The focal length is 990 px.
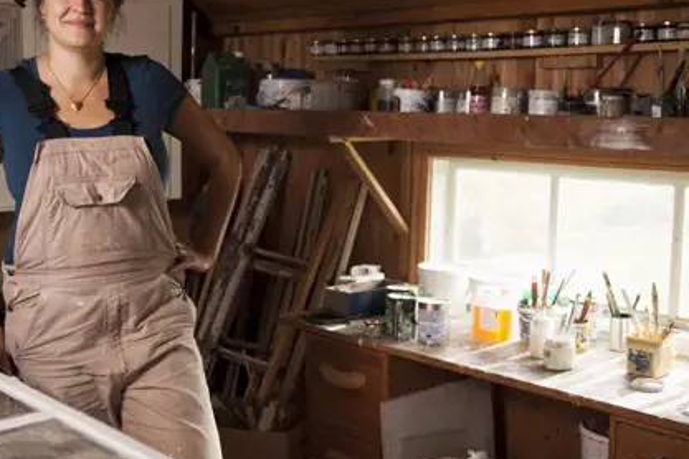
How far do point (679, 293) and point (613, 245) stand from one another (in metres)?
0.29

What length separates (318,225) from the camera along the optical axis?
4279mm

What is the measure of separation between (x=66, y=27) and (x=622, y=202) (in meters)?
2.15

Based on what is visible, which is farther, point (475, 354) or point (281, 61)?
point (281, 61)

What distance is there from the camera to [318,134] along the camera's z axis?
3732mm

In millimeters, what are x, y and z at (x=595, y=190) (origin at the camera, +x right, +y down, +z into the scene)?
(905, -140, 3555)

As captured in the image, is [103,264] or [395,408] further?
[395,408]

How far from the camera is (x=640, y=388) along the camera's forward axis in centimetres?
286

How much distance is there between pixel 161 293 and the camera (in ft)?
6.78

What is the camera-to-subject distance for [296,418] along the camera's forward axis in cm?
393

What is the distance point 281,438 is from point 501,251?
43.4 inches

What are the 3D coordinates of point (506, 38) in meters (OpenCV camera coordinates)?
(0.57, -0.67, 3.44)

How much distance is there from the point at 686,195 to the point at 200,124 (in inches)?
70.5

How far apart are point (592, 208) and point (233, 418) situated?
166cm

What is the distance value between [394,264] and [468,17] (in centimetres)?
108

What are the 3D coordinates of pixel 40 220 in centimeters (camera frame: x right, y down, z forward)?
(-61, -2, 200)

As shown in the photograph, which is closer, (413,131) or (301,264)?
(413,131)

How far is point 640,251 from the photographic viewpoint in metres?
3.45

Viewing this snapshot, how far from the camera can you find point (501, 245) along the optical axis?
3859mm

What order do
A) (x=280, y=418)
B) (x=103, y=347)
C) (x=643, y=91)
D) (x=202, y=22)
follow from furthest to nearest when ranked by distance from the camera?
1. (x=202, y=22)
2. (x=280, y=418)
3. (x=643, y=91)
4. (x=103, y=347)

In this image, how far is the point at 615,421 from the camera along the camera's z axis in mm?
2745

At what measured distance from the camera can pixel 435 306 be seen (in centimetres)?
336

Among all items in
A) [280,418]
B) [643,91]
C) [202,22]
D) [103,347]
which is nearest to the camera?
[103,347]
